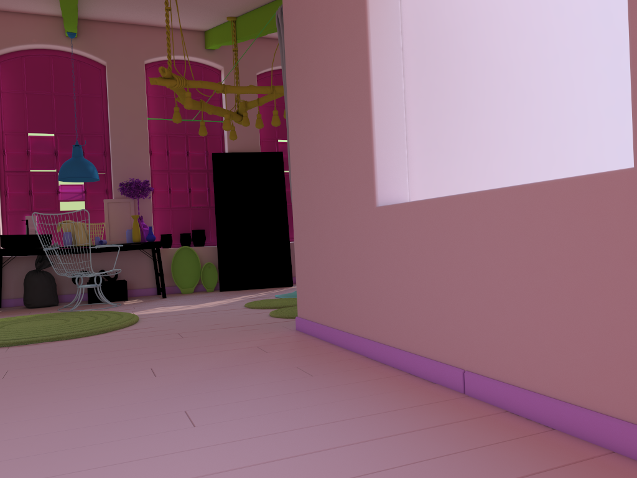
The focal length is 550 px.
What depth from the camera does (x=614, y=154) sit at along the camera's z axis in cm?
415

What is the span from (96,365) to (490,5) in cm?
353

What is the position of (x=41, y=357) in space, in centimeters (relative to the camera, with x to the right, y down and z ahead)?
(-198, 80, 393)

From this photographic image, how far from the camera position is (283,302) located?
21.0 ft

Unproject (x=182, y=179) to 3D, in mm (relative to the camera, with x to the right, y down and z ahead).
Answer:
(-2183, -1057, 8862)

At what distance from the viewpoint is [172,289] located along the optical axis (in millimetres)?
8547

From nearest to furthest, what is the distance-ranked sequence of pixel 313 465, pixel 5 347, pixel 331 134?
pixel 313 465 < pixel 331 134 < pixel 5 347

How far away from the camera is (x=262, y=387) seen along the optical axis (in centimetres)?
285

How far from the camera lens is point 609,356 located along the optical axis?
6.06 ft

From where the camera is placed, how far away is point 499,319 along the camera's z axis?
7.66 feet

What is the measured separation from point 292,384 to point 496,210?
1367 mm

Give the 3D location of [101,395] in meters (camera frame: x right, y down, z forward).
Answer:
(-1.12, 0.77, 2.84)

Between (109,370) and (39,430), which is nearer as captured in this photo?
(39,430)

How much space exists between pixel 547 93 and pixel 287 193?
6055mm

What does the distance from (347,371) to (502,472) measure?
1.44 m

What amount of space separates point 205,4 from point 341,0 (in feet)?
10.4

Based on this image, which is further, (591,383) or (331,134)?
(331,134)

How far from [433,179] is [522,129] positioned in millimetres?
823

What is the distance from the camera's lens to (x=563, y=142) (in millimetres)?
3953

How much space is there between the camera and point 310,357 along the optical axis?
3.50m

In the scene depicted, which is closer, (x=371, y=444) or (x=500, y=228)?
(x=371, y=444)

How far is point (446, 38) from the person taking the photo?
11.7 feet

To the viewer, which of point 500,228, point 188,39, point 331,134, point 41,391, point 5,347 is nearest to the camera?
point 500,228
